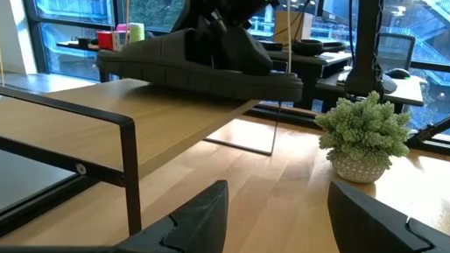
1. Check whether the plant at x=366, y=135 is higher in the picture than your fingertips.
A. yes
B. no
A
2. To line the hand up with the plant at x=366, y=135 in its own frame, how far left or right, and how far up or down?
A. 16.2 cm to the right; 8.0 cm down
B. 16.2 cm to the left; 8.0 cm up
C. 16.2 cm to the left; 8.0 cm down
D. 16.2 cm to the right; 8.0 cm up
A
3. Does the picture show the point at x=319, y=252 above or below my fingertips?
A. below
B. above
A
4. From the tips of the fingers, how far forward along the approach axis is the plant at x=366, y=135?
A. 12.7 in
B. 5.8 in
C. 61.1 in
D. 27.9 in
A
